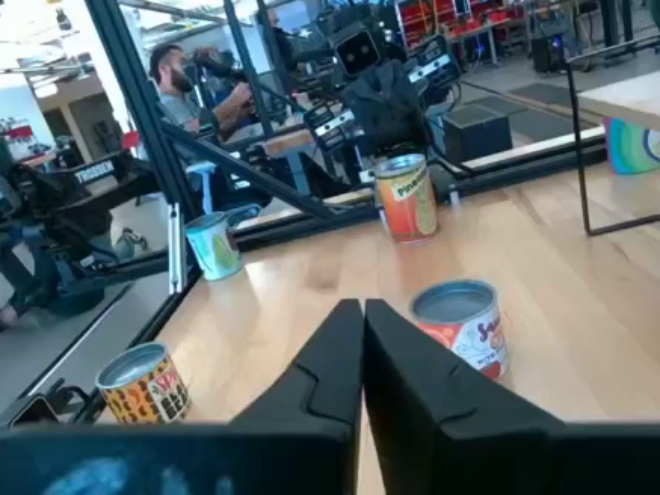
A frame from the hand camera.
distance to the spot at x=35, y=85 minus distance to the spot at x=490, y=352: 370.5 cm
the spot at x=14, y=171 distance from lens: 73.8 cm
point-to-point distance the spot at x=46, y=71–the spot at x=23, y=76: 34.8 cm
